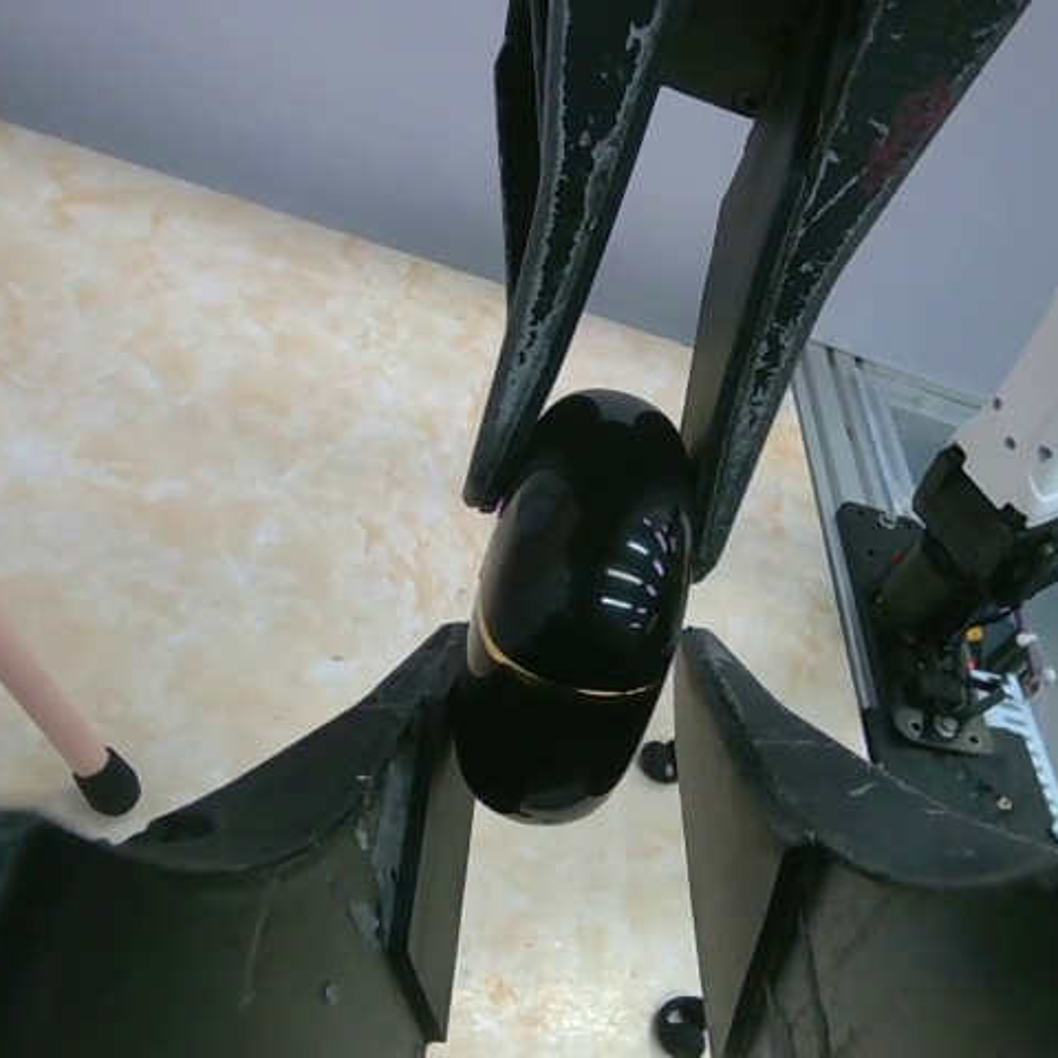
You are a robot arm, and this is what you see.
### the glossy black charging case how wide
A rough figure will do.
1 in

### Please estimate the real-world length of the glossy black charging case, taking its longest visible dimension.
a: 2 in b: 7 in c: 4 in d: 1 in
a

